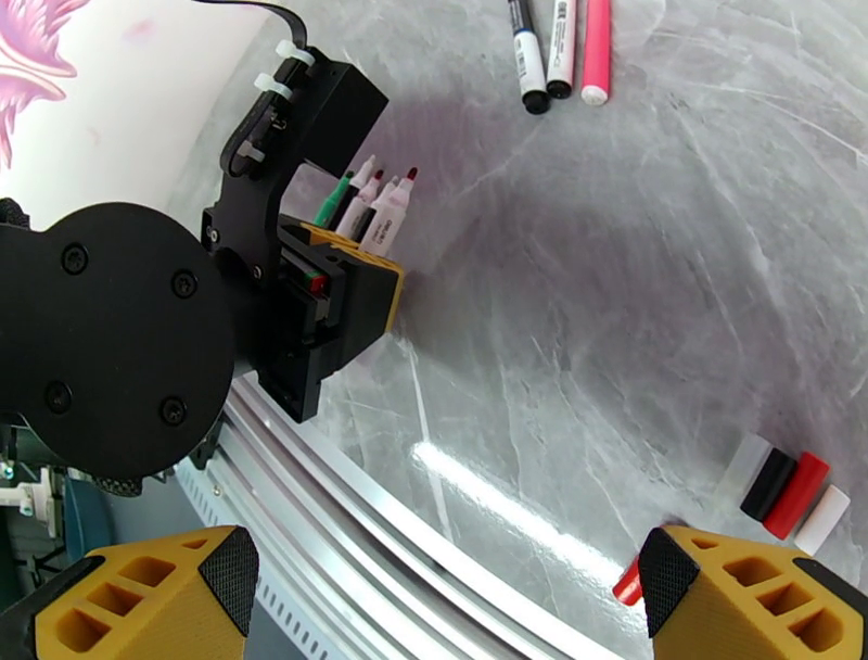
You're looking through the wrist camera. How would you move to aim straight at the pink pen at 598,35? Right: 9.1 cm, up: 14.3 cm.
tcp to the pink pen at 598,35 along the approach axis, how far Roughly 22.3 cm.
